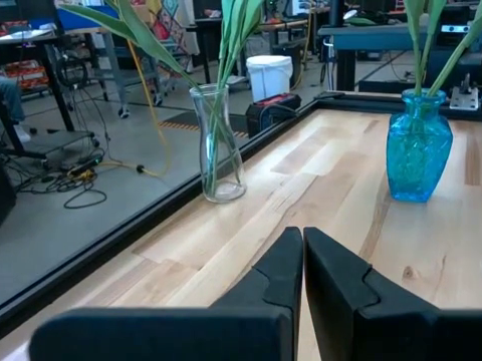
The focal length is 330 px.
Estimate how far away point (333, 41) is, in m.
1.054
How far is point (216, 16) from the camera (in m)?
4.238
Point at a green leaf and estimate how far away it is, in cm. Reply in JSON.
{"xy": [110, 23], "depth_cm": 28.0}
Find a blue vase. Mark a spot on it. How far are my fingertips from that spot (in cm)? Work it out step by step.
Where the fingertips would meet: pixel (303, 240), depth ≈ 11.0 cm
Blue vase: pixel (421, 135), depth ≈ 35.3 cm
Ahead = object depth - fingertip depth = 35.3 - 11.0 = 24.3 cm
Right of the fingertips ≈ 15.2 cm
Down from the fingertips ≈ -7.1 cm
Straight-line distance = √(ahead² + right² + down²) = √(24.3² + 15.2² + (-7.1)²) = 29.5 cm
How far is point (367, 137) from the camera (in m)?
0.590
